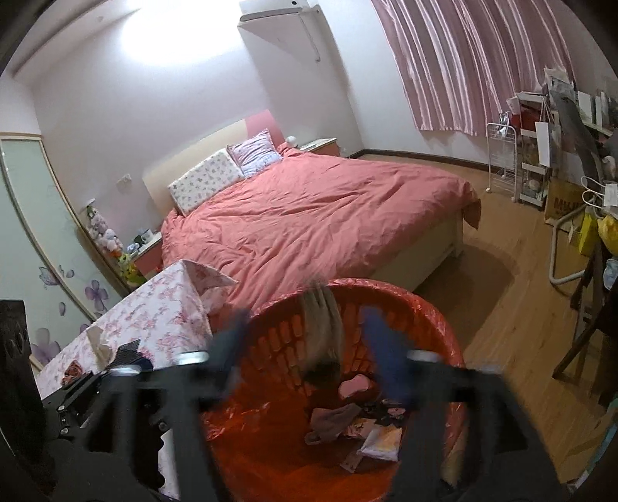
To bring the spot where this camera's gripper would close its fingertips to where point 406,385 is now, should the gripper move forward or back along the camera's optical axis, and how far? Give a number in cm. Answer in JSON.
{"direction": "back", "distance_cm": 6.1}

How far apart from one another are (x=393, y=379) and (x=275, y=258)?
2.581 ft

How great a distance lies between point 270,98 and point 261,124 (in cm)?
36.3

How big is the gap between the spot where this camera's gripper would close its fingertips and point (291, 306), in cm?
18.7

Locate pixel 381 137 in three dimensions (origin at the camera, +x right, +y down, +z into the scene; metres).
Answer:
(0.894, -1.402, 2.623)

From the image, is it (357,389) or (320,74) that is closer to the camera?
(357,389)

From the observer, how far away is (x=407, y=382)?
2.72 inches

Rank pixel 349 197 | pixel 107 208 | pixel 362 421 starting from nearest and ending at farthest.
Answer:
pixel 362 421
pixel 349 197
pixel 107 208

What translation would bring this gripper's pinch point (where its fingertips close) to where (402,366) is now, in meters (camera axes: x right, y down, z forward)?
(0.033, 0.006, -0.053)

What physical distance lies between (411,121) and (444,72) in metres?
0.778

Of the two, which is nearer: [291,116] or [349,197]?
[349,197]

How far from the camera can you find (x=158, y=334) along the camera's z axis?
0.311 meters

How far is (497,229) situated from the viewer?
44.60 inches

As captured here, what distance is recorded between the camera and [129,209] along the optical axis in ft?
6.173

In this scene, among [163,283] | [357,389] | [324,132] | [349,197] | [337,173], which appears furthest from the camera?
[324,132]

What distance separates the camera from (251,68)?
1.960m

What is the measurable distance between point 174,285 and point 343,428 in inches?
16.01

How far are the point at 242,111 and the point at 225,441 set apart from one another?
2621mm

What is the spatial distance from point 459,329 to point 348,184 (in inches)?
33.80

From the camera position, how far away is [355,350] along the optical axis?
0.346 m

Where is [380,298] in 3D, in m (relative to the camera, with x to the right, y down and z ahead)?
(0.082, 0.055, 0.265)

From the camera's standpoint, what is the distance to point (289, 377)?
333 mm

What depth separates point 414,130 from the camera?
7.095 ft

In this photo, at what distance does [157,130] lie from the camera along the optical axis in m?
1.767

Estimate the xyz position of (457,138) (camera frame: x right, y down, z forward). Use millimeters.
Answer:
(1422, -1081, 1770)

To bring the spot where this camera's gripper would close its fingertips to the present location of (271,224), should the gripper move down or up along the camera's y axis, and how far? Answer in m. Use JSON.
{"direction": "up", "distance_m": 0.162}

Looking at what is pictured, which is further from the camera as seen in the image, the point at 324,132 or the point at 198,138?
the point at 324,132
